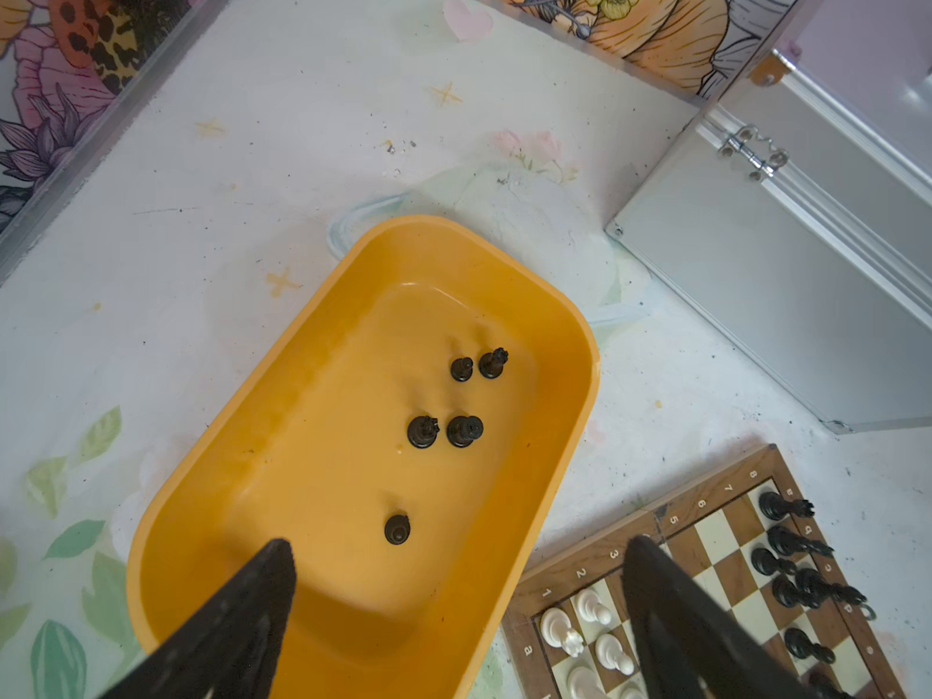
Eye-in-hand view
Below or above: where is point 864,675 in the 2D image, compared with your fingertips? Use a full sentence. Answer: In the 2D image, point 864,675 is below the fingertips.
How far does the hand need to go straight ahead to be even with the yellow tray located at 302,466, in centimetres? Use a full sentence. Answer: Ignoring sideways offset, the yellow tray located at 302,466 is ahead of the fingertips along the gripper's pointing direction by 12.8cm.
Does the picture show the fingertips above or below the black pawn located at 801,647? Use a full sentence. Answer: In the picture, the fingertips are above the black pawn located at 801,647.
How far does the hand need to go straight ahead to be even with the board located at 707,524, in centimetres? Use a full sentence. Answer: Ignoring sideways offset, the board located at 707,524 is ahead of the fingertips along the gripper's pointing direction by 12.5cm.
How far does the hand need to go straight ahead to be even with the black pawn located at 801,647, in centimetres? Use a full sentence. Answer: Ignoring sideways offset, the black pawn located at 801,647 is ahead of the fingertips along the gripper's pointing direction by 7.9cm.
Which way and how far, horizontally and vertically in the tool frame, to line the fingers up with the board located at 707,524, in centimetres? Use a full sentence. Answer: To line the gripper up with the board located at 707,524 in its own frame, it should move 17.1cm right and 14.2cm down.
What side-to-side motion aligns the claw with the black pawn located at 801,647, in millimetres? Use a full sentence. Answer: The side offset from the fingertips to the black pawn located at 801,647 works out to 219mm right.
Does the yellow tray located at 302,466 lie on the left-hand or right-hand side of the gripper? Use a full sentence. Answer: The lateral correction needed for the yellow tray located at 302,466 is to the left.
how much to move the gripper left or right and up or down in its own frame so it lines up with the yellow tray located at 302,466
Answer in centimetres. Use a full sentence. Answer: The in-plane displacement from the gripper axis to the yellow tray located at 302,466 amounts to 9.8cm left and 9.1cm down.
